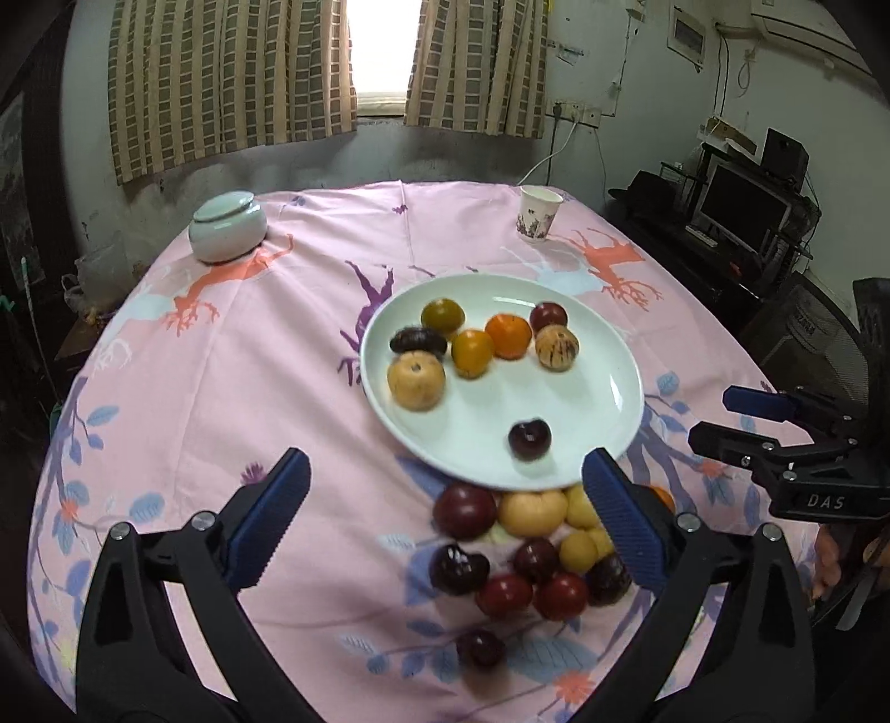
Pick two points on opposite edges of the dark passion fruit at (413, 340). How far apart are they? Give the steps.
Physical size ≈ 4.8 cm
Opposite edges: (391, 337), (447, 346)
Apparent size = √((447 − 391)² + (346 − 337)²) = 57 px
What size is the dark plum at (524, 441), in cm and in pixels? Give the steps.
Physical size ≈ 3.2 cm
Opposite edges: (509, 446), (551, 434)
Apparent size = √((551 − 509)² + (446 − 434)²) = 44 px
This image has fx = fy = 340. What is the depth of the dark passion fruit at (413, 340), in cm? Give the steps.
Distance = focal length × physical size ÷ apparent size = 340 × 4.8 ÷ 57 = 28.6 cm
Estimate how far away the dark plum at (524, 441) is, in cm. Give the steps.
Distance = focal length × physical size ÷ apparent size = 340 × 3.2 ÷ 44 = 24.7 cm
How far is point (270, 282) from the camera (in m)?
0.398
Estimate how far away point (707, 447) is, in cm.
13.5
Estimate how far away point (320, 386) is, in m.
0.289
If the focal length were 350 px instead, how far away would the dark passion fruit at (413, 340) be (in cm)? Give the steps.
Distance = focal length × physical size ÷ apparent size = 350 × 4.8 ÷ 57 = 29.5 cm
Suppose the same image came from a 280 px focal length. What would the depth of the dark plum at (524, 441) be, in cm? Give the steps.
Distance = focal length × physical size ÷ apparent size = 280 × 3.2 ÷ 44 = 20.4 cm
